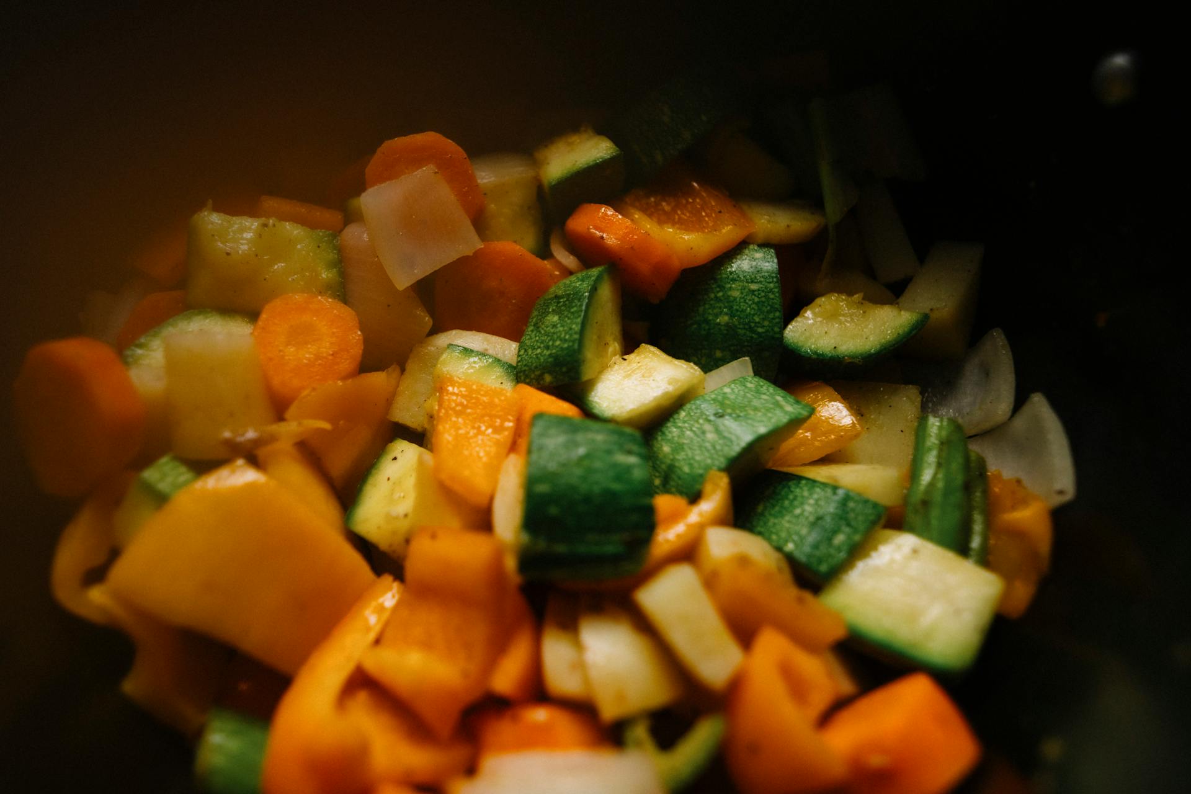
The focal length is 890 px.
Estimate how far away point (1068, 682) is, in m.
0.154
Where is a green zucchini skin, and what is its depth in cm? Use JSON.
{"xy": [723, 435], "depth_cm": 16.2}
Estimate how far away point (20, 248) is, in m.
0.178
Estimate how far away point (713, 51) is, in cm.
20.2
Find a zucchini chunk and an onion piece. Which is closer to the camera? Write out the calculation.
Zucchini chunk: pixel (915, 602), depth ≈ 15.2 cm
Onion piece: pixel (417, 225), depth ≈ 18.3 cm
Compare the depths: 15.2 < 18.3
Closer: zucchini chunk
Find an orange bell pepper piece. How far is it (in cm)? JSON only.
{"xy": [446, 625], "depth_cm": 15.1}
